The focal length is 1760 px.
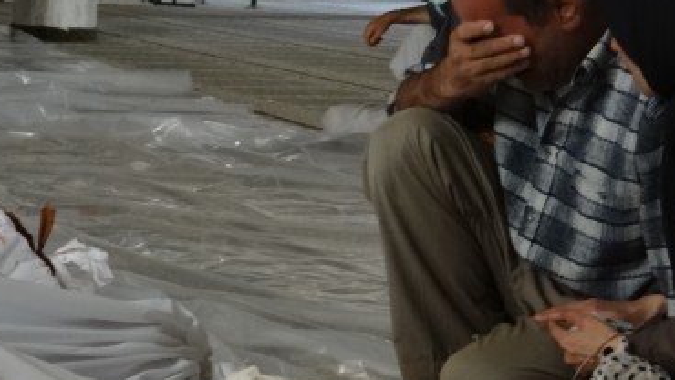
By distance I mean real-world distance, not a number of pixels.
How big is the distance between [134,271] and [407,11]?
57.0 inches

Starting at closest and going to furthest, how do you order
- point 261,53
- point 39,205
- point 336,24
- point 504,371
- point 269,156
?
point 504,371 → point 39,205 → point 269,156 → point 261,53 → point 336,24

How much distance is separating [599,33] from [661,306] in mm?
480

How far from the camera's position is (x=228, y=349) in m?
3.65

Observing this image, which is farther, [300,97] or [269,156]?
[300,97]

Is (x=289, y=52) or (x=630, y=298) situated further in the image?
(x=289, y=52)

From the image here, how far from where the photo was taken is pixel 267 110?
8617mm

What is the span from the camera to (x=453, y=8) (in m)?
3.27

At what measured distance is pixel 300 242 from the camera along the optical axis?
5.17 m

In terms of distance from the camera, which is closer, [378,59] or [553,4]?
[553,4]

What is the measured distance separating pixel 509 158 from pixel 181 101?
5.41 meters

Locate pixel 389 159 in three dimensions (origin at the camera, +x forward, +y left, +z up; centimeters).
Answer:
(318, -9, 5)

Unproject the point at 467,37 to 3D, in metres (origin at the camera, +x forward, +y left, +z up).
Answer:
(2.98, -0.22, 0.26)

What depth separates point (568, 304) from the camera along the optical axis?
3030 mm

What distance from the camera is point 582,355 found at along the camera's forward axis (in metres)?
2.84

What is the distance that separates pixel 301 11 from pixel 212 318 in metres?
17.4

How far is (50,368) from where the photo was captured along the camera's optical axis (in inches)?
91.9

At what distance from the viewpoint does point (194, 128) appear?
295 inches

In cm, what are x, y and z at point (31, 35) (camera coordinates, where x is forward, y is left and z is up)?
(1332, 230, 116)

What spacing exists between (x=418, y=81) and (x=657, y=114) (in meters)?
0.60

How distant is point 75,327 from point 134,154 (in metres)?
4.23

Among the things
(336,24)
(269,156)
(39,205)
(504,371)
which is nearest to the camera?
(504,371)

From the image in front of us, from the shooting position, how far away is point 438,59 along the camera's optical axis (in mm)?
3463
